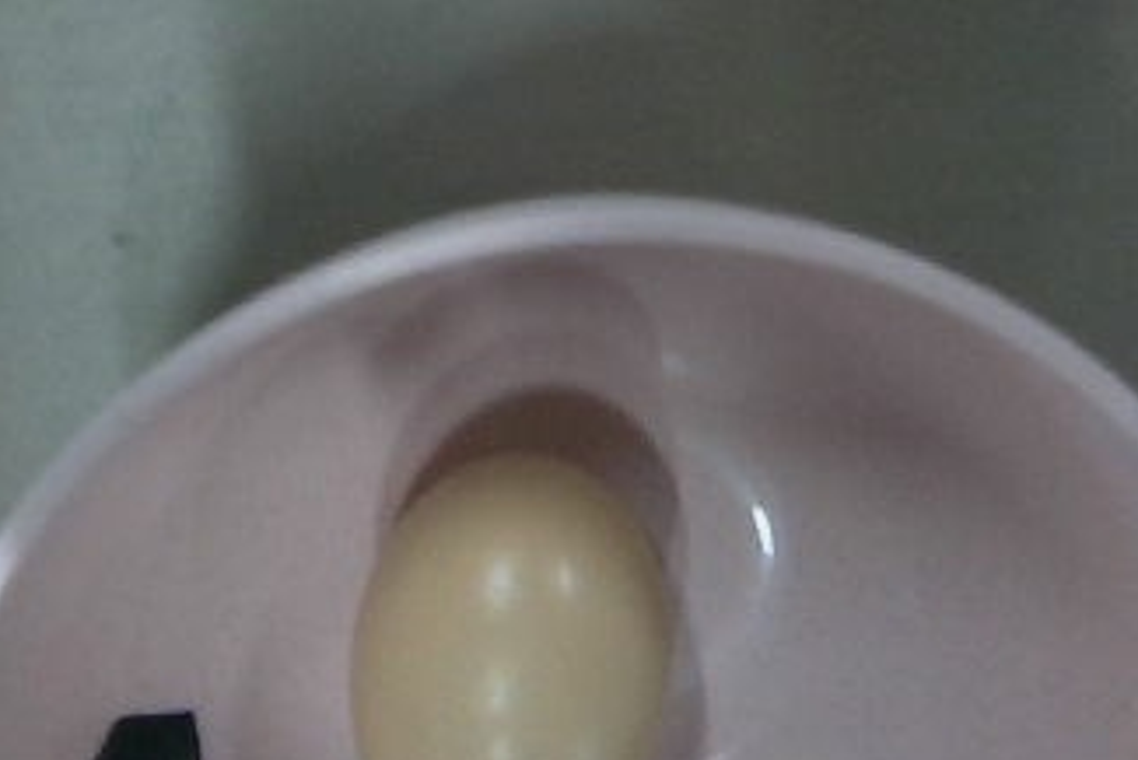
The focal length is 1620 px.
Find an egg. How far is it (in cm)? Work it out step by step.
Pixel: (516, 628)
Edges: (351, 668), (667, 668)
Size in the image = 667 - 351 = 316 px
True size: about 4.0 cm
Distance = focal length * true size / size in the image = 1620 * 4.0 / 316 = 20.5 cm
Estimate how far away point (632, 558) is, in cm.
21.1
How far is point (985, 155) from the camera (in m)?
0.23
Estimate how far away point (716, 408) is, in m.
0.23
